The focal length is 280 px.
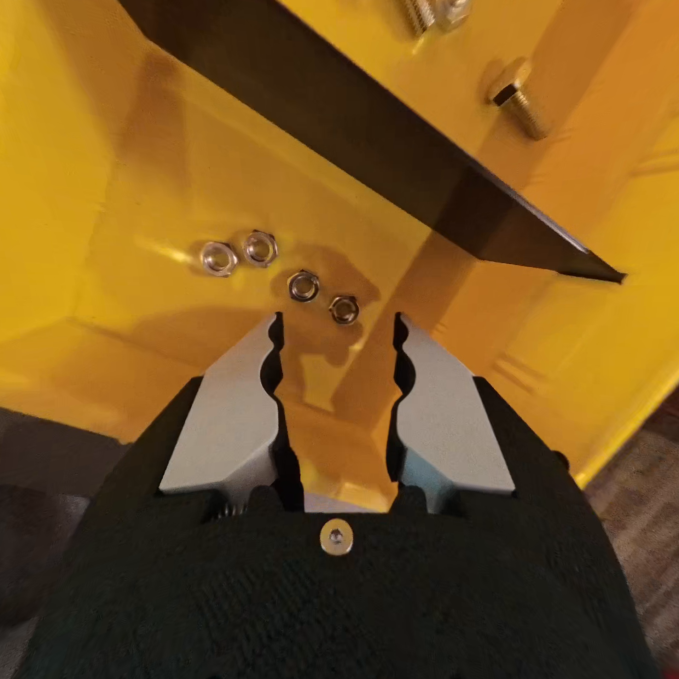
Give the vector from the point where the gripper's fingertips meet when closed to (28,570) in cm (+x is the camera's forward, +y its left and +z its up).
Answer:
(5.1, 22.2, -17.9)

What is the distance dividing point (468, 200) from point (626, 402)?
82 mm

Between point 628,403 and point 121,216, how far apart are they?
0.210 m

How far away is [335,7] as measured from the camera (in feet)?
0.395

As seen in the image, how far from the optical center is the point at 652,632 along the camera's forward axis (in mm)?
1846

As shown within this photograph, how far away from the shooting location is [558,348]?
0.111 metres

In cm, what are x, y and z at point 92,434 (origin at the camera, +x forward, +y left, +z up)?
(17.0, 14.8, -5.7)

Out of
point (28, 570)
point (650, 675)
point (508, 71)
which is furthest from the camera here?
point (28, 570)

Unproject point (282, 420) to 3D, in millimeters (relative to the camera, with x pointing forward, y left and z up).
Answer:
(77, 16, -22)

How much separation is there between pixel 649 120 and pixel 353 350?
6.32 inches

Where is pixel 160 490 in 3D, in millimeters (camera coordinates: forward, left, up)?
(61, 39, -33)

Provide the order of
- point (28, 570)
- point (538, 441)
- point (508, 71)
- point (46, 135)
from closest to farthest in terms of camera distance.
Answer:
point (538, 441) → point (46, 135) → point (508, 71) → point (28, 570)

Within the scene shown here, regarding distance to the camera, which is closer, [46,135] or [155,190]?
[46,135]

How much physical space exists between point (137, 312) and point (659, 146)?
0.777 feet

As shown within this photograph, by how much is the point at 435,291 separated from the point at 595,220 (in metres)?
0.074

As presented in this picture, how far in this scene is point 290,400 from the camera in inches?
7.11

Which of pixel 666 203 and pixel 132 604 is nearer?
pixel 132 604

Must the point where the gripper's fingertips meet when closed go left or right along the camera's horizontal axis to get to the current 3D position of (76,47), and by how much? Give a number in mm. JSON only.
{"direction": "left", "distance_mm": 85}

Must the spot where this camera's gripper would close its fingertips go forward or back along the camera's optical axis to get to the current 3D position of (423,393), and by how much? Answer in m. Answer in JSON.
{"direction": "back", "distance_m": 0.068}

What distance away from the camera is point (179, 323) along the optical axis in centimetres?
15.5

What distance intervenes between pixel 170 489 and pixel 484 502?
0.067 metres

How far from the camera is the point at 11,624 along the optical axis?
8.05 inches

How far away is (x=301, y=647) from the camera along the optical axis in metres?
0.039

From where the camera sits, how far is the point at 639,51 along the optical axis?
0.422 feet

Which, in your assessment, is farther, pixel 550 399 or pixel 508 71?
pixel 508 71

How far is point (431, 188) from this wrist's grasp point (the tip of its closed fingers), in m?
0.072

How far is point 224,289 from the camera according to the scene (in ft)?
0.500
